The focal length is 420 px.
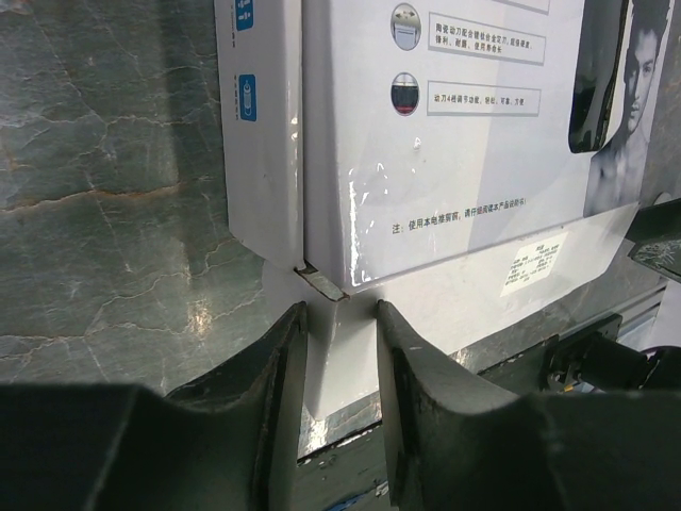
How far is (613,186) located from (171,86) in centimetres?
24.7

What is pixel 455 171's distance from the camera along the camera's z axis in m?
0.156

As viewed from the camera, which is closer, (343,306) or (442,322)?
(343,306)

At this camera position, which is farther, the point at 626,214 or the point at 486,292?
the point at 626,214

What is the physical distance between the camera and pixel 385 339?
0.108m

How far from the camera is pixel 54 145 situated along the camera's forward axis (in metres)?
0.145

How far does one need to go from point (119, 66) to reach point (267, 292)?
11.3 centimetres

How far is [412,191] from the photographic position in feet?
0.475

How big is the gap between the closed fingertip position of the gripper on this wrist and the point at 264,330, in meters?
0.090

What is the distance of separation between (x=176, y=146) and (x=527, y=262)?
0.174 meters

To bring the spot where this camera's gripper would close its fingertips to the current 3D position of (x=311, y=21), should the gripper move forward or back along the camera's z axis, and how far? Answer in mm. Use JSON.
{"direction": "back", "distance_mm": 32}

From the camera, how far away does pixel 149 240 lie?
0.572 feet

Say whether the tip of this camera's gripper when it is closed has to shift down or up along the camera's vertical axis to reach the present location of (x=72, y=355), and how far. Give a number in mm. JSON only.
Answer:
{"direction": "down", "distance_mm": 22}

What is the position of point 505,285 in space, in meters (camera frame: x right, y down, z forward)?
(0.079, 0.014, 0.207)

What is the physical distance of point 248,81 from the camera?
144 millimetres

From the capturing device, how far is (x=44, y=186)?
0.147 metres

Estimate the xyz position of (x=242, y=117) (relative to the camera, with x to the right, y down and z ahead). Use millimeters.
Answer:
(-39, -52, 154)

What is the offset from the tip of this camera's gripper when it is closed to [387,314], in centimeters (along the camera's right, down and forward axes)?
(1.4, -0.1, -2.4)

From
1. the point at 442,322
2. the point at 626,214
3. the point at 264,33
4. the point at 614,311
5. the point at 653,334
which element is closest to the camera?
the point at 264,33

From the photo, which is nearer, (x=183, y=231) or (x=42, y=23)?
(x=42, y=23)

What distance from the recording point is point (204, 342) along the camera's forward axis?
206 millimetres

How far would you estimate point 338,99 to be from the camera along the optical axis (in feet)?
0.395

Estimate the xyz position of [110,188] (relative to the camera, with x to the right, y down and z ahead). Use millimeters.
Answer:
(-91, -26, 160)

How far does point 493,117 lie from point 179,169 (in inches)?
5.08

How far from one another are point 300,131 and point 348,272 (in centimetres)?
4.7

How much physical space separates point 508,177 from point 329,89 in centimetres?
9.5

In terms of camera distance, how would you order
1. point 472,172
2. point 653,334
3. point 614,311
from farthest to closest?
point 653,334
point 614,311
point 472,172
